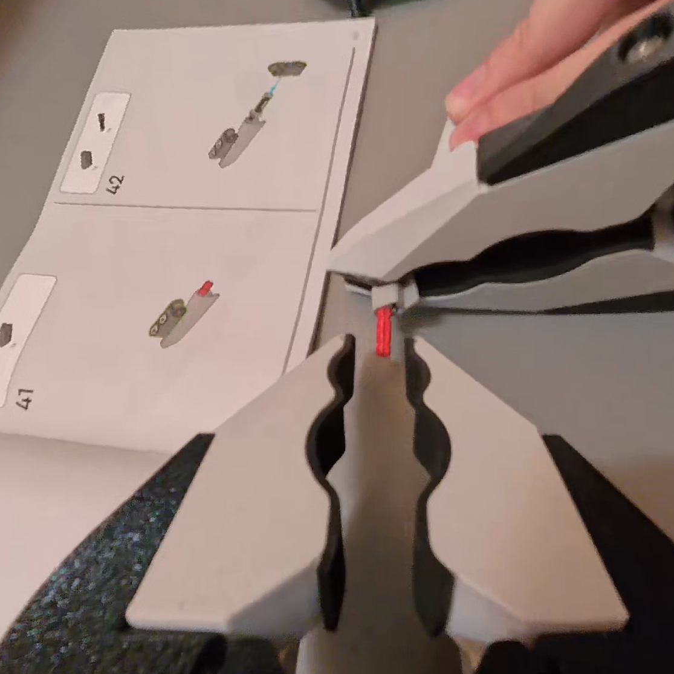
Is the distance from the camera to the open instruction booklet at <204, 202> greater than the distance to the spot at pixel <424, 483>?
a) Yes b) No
a) Yes
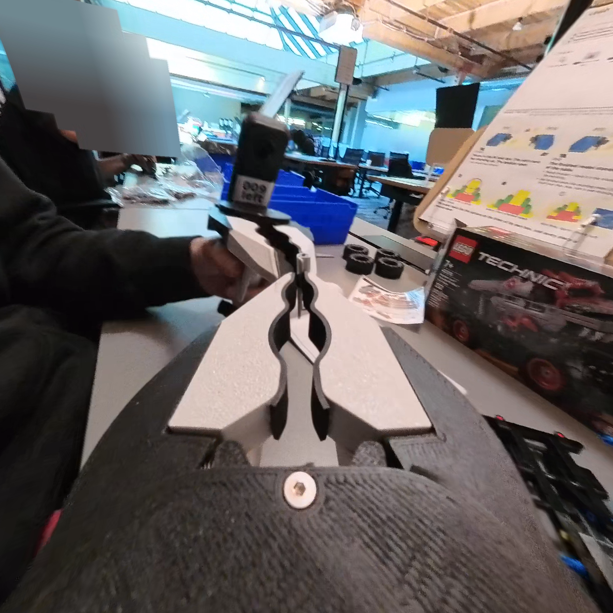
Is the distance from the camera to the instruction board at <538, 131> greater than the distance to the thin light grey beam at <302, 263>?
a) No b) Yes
b) Yes
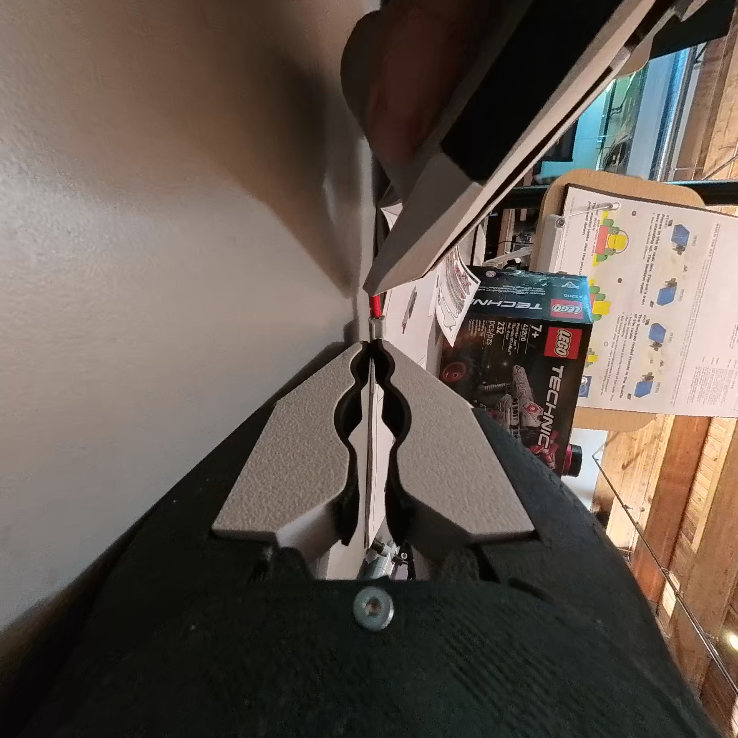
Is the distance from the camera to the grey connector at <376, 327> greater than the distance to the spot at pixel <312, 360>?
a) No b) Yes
b) Yes
